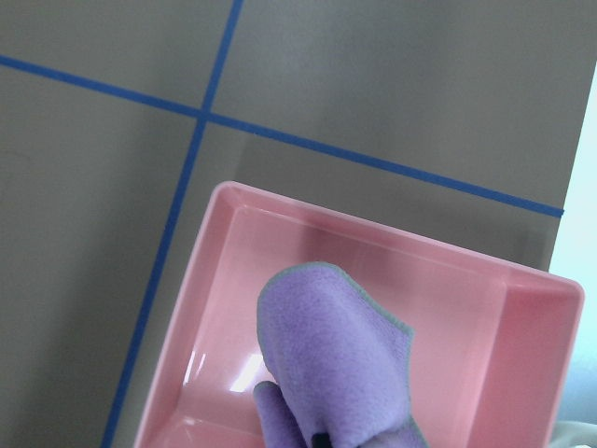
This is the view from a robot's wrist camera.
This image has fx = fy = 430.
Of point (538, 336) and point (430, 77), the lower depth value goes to point (538, 336).
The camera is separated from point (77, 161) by 17.2 inches.
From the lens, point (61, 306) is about 17.0 inches away.
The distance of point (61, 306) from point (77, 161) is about 5.8 inches.
